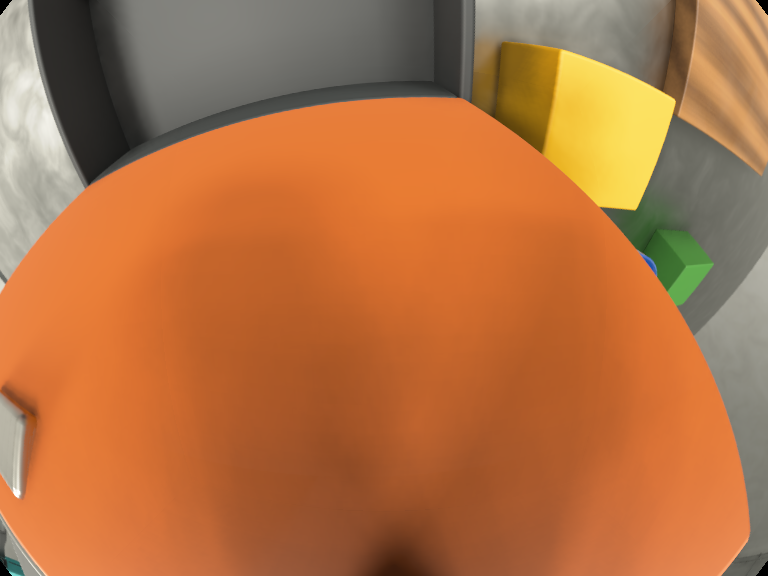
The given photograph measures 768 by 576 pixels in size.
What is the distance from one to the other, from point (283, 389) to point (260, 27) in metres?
0.17

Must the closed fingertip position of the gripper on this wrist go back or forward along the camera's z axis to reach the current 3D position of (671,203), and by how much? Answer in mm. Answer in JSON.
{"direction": "forward", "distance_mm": 68}

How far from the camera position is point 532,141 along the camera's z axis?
0.369 feet

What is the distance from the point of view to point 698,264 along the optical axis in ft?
0.57

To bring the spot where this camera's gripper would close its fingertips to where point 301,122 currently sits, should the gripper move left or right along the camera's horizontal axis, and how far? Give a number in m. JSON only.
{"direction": "left", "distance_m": 0.021}

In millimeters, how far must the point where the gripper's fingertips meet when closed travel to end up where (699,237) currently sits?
482

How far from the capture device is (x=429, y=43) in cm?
11.0

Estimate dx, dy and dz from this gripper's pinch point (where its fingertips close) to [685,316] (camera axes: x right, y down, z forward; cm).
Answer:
(75.3, 8.6, 29.4)

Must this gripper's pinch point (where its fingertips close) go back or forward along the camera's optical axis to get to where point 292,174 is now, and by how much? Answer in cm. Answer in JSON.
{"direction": "back", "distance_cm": 7.1}

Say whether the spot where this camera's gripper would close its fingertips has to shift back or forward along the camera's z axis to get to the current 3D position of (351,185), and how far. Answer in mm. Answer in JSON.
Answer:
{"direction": "back", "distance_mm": 76}

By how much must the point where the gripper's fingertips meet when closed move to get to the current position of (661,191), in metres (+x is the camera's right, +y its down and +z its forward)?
(0.289, -0.084, 0.059)

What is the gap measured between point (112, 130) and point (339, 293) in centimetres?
21.8

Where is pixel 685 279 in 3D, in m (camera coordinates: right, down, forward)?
(0.342, -0.010, 0.190)

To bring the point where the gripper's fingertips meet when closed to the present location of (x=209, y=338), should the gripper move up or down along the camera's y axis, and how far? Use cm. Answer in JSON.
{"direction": "down", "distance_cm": 2.0}

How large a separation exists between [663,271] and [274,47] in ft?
1.33

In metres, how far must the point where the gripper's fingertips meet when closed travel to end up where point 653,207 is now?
0.31

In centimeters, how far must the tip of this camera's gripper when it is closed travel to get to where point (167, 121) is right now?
16.1

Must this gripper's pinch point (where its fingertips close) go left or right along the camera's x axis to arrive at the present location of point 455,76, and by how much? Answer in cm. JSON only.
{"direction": "right", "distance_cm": 3.5}

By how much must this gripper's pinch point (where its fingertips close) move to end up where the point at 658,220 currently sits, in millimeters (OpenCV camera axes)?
(314, -61, 87)

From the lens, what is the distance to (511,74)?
4.40 inches
